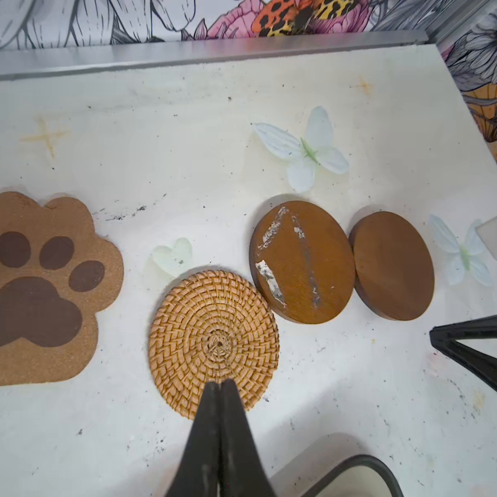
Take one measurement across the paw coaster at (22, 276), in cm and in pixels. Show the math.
Physical size ≈ 12.4 cm
Opposite edges: (16, 192), (30, 383)
Size in pixels = √((30 - 16)² + (383 - 192)²) = 192 px
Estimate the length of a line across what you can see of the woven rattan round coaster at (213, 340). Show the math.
Physical size ≈ 10.6 cm
Opposite edges: (149, 353), (277, 331)
Size in pixels = √((277 - 149)² + (353 - 331)²) = 130 px
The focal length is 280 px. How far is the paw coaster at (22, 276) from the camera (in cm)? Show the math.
Distance from the camera = focal length × physical size / size in pixels = 280 × 12.4 / 192 = 18.1 cm
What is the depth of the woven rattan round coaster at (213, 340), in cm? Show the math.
Distance from the camera = focal length × physical size / size in pixels = 280 × 10.6 / 130 = 22.8 cm
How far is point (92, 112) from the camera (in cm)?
24.1
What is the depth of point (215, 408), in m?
0.078
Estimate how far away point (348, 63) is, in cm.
36.9
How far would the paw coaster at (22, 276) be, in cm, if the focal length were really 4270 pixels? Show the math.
Distance from the camera = focal length × physical size / size in pixels = 4270 × 12.4 / 192 = 275.8 cm
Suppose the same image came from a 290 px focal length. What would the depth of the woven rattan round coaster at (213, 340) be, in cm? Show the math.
Distance from the camera = focal length × physical size / size in pixels = 290 × 10.6 / 130 = 23.6 cm
